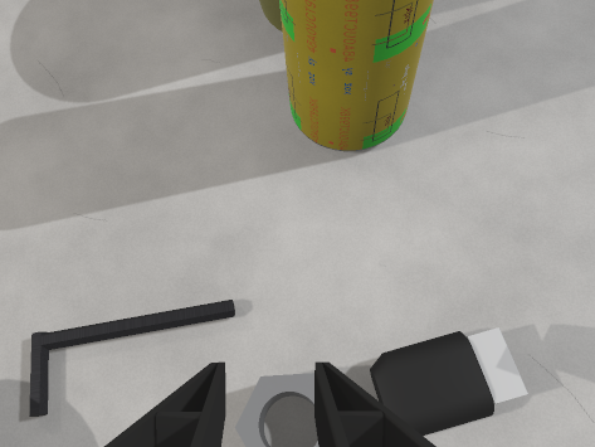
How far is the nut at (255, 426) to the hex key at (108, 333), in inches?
Approximately 2.7 inches.

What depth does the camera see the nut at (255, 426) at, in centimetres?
Approximately 17.9 centimetres.

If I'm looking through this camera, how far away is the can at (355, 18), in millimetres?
Approximately 161 millimetres.

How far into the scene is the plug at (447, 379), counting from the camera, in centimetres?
Approximately 18.4 centimetres.

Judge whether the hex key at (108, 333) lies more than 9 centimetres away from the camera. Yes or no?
Yes.

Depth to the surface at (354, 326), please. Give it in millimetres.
Approximately 208 millimetres.

